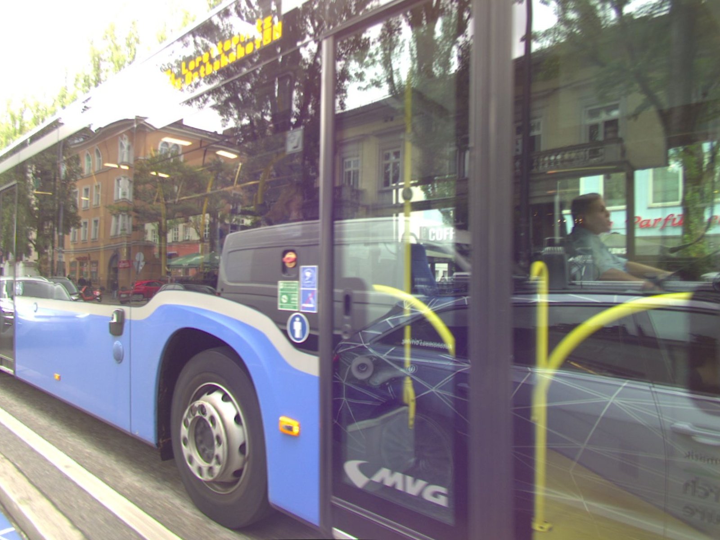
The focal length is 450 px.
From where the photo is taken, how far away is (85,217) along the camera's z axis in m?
5.30

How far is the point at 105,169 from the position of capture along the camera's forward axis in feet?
16.3

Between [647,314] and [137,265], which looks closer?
[647,314]

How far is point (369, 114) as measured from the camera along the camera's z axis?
1721 millimetres

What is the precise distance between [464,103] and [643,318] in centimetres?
122

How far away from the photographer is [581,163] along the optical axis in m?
3.52

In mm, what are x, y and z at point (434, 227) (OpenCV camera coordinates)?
(248, -140, 1545)

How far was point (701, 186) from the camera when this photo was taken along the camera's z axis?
1.14 metres

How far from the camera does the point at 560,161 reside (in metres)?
3.50

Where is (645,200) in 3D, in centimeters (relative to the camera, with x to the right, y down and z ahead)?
(67, -16, 112)

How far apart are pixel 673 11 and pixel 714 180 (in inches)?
16.3

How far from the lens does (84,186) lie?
5434 millimetres

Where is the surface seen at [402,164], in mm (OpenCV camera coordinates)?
(154, -381, 1692)

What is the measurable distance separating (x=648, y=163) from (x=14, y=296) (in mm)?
5532

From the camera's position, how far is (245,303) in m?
5.38

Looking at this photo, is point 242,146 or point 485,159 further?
point 242,146

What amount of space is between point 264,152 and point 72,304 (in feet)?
8.22

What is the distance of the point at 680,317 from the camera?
1971 millimetres

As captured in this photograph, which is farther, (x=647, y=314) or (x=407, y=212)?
(x=647, y=314)

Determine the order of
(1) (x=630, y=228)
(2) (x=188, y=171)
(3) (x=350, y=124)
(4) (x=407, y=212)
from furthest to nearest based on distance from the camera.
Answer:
(2) (x=188, y=171) > (3) (x=350, y=124) > (4) (x=407, y=212) > (1) (x=630, y=228)

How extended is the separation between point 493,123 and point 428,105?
227 mm

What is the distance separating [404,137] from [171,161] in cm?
171

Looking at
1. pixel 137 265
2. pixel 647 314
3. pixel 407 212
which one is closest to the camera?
pixel 407 212
